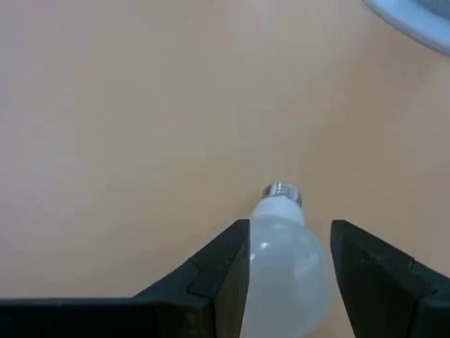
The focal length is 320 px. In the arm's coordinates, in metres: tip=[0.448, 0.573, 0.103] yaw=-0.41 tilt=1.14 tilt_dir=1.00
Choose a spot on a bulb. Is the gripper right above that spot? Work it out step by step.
Bulb: pixel (287, 305)
Where the gripper would land: (259, 280)
Offset right in the image ≈ 0.014 m
Offset up in the image ≈ -0.006 m
Image right, in the arm's axes = (cos(yaw), sin(yaw)) = (cos(-0.41), sin(-0.41)) = (0.917, -0.399)
Image up, in the arm's axes = (-sin(yaw), cos(yaw)) = (0.399, 0.917)
Move = offset right * image right + offset up * image up = 0.014 * (0.917, -0.399) + (-0.006) * (0.399, 0.917) = (0.010, -0.011) m
New position = tip + move = (0.448, 0.573) + (0.010, -0.011) = (0.458, 0.562) m
Distance to move = sqrt(0.010^2 + (-0.011)^2) = 0.015 m
Lined up (within 0.02 m)? 0.015 < 0.02, so yes
